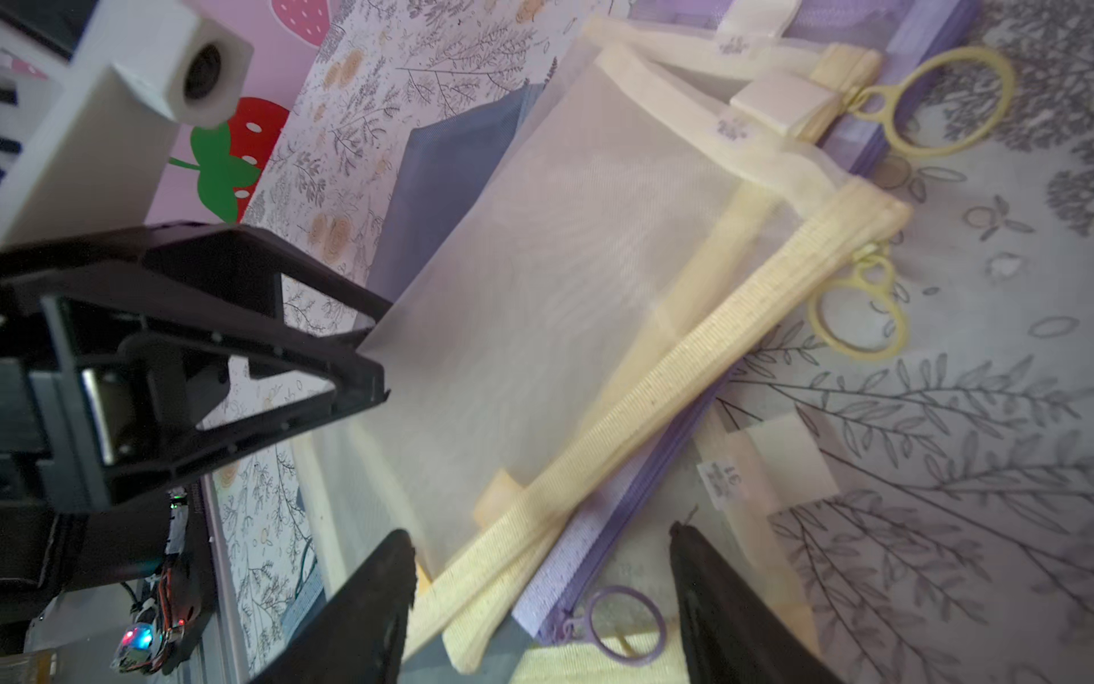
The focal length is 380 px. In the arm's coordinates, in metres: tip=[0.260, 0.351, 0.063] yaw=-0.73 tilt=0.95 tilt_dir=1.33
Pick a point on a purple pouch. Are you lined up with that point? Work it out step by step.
Purple pouch: at (586, 564)
Spot straight below the gripper: (597, 539)
Gap right in the picture ≈ -0.005 m
Gap up in the picture ≈ -0.007 m
Picture right, in the arm's axes = (cos(yaw), sin(yaw)) = (cos(-0.73), sin(-0.73)) = (0.745, -0.667)
Picture up, in the arm's axes = (-sin(yaw), cos(yaw)) = (0.667, 0.745)
Move = gap right × picture right + gap up × picture up = -0.005 × (0.745, -0.667) + (-0.007) × (0.667, 0.745) = (-0.008, -0.002) m
Target = tip + move = (0.260, 0.351) + (-0.008, -0.002) = (0.252, 0.349) m
Length of the move = √((-0.008)² + (-0.002)²) = 0.008 m
Lined up (within 0.02 m)? 0.008 < 0.02, so yes
